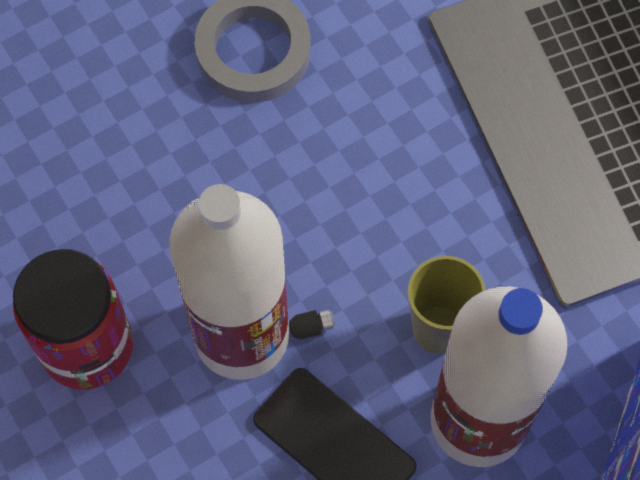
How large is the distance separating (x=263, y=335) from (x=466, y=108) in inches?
13.62

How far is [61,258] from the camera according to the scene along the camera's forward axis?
49.10 inches

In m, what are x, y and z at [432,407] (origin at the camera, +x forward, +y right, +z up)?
(1.328, 0.100, -0.149)

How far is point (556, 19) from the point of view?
4.857 ft

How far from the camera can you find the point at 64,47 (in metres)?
1.485

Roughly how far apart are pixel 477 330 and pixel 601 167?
38.3 cm

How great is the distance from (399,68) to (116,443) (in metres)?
0.460

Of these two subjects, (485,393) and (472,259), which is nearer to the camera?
(485,393)

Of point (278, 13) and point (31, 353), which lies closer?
point (31, 353)

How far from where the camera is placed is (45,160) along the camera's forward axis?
4.725 ft

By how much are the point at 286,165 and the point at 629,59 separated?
35.4 cm

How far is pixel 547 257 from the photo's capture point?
1389 millimetres

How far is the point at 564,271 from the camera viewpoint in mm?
1384

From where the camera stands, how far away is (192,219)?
112.4 centimetres

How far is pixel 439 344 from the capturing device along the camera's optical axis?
133.0cm

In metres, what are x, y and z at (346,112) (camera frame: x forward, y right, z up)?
(1.458, 0.026, 0.125)

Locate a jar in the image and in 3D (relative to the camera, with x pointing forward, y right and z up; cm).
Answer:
(73, 318), at (122.8, -20.3, -6.5)

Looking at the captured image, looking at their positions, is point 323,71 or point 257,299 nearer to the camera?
point 257,299
